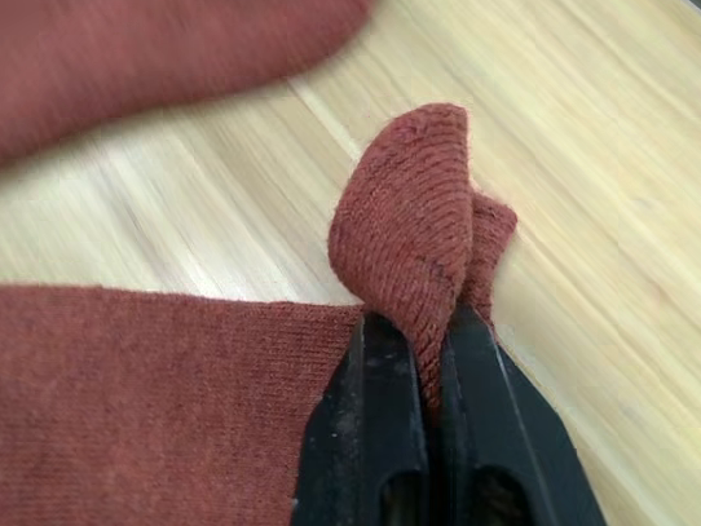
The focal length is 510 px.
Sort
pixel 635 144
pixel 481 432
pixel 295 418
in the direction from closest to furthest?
1. pixel 481 432
2. pixel 295 418
3. pixel 635 144

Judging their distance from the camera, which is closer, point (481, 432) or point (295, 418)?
point (481, 432)

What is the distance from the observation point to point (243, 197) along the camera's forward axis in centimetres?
14.1

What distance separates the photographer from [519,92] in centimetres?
15.2

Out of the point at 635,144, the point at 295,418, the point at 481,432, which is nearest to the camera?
the point at 481,432

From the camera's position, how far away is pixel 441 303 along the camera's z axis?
0.07 meters

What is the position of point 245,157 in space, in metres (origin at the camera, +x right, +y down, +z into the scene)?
(-0.030, -0.031, 0.147)

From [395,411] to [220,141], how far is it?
4.32 inches

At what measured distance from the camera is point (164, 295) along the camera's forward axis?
0.398 feet

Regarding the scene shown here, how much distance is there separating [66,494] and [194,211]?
73 millimetres

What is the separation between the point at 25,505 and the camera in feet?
0.30

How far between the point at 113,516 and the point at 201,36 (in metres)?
0.14

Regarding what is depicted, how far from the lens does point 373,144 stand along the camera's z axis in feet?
0.29

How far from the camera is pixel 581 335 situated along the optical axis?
12.7 centimetres

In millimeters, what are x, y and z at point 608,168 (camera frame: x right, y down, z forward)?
(75, -27, 143)

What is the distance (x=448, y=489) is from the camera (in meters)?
0.06

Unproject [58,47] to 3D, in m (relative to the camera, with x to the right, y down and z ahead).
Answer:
(-0.090, -0.066, 0.157)

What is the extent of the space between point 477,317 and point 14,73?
0.515 feet

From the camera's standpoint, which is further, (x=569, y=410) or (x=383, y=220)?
(x=569, y=410)

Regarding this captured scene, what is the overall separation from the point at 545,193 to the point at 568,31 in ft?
0.20

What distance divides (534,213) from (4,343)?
5.19 inches

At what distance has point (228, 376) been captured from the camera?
0.10 m

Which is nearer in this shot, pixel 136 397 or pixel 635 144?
pixel 136 397
